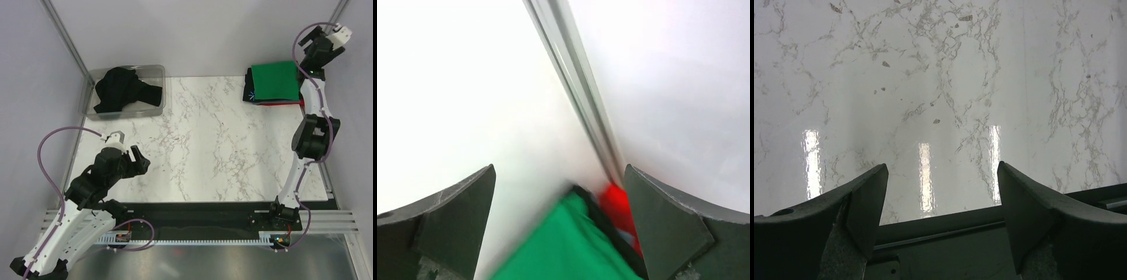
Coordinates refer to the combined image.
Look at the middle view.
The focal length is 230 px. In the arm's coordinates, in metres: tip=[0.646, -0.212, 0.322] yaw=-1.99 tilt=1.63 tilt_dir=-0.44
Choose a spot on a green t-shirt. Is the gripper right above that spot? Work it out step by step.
Green t-shirt: pixel (563, 245)
Where the gripper would land: (621, 266)
Gap right in the picture ~ -0.078 m
Gap up in the picture ~ 0.032 m
Picture right, in the arm's axes = (cos(yaw), sin(yaw)) = (cos(-1.99), sin(-1.99)) = (-0.407, -0.913)
Picture up, in the arm's axes = (-sin(yaw), cos(yaw)) = (0.913, -0.407)
Move = gap right * picture right + gap up * picture up = -0.078 * (-0.407, -0.913) + 0.032 * (0.913, -0.407) = (0.061, 0.058) m
Target = tip + move = (0.646, -0.212) + (0.061, 0.058) = (0.707, -0.154) m
Length of the move = sqrt(0.061**2 + 0.058**2) = 0.084 m
Lined up (within 0.02 m)? 0.084 >= 0.02, so no
